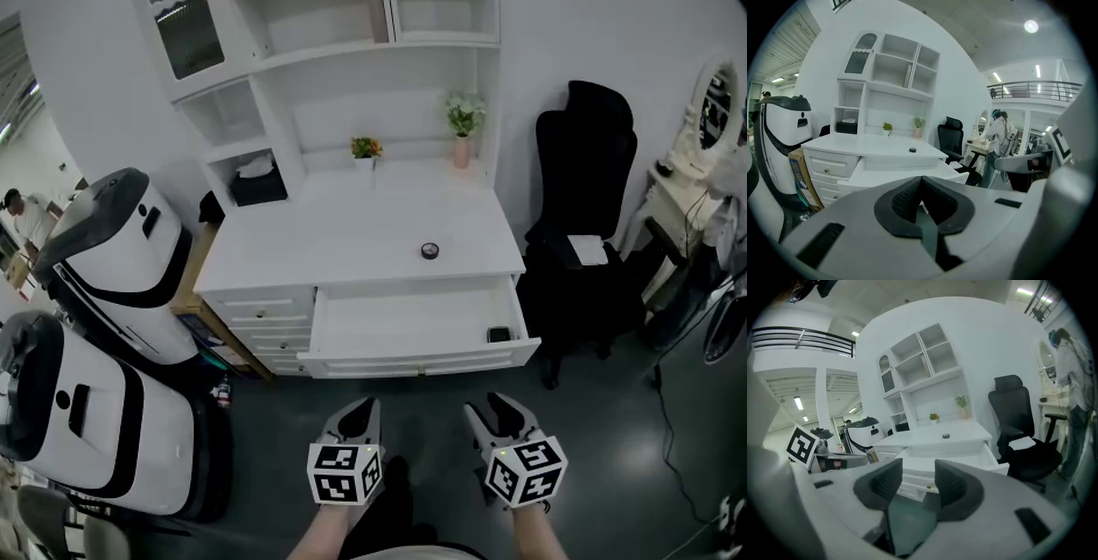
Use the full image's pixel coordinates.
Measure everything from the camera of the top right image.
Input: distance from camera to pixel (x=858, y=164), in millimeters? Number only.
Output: 347
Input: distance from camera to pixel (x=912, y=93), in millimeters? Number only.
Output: 801
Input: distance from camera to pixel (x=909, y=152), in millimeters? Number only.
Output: 540
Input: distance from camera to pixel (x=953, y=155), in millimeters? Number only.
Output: 724
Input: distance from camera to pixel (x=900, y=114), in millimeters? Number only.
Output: 985
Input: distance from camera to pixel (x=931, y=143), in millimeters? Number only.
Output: 1240
